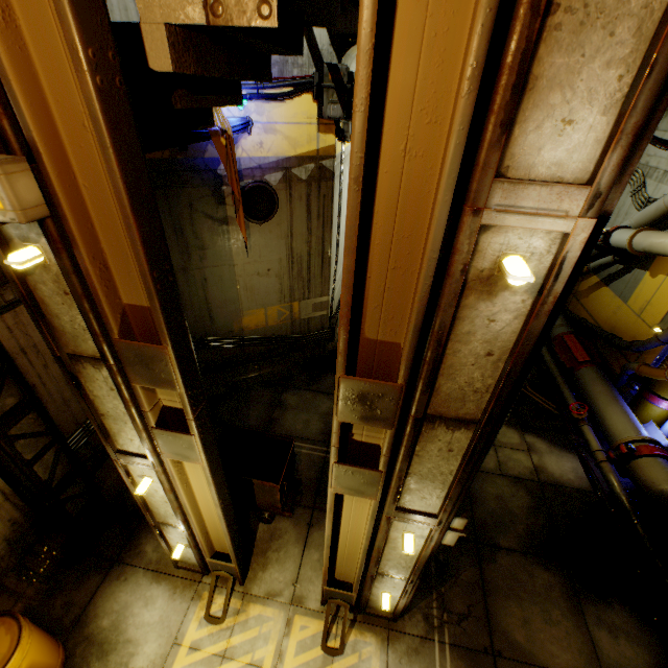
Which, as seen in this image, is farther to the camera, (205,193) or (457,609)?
(205,193)

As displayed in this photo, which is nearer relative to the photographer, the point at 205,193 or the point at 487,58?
the point at 487,58

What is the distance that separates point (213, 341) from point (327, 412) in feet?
10.7

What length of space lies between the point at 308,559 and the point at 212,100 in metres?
6.63

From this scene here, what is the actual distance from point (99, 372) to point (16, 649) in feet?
11.9

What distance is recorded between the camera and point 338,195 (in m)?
8.00

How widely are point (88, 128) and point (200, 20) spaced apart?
0.97 m

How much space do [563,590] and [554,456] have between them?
2.80 meters

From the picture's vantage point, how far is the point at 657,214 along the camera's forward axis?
7918 millimetres

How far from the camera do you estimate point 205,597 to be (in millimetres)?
5172

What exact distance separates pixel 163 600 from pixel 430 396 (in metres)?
5.61

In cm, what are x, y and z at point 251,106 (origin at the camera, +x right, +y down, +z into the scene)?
(-146, -399, 586)

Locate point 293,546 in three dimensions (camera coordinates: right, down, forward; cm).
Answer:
(-70, 369, 581)

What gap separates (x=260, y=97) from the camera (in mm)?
5777

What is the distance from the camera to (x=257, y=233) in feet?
23.4

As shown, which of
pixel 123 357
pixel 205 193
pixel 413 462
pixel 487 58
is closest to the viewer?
pixel 487 58

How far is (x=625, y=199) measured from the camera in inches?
395

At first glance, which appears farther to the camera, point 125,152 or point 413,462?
point 413,462

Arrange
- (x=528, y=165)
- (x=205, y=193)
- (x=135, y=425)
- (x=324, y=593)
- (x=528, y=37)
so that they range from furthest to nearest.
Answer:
(x=205, y=193) > (x=324, y=593) > (x=135, y=425) > (x=528, y=165) > (x=528, y=37)

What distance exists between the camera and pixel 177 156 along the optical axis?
581 centimetres

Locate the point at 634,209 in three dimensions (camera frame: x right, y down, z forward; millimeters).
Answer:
(8654, -3597, 9633)

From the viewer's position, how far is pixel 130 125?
1841 mm

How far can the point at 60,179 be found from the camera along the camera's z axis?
1932 millimetres
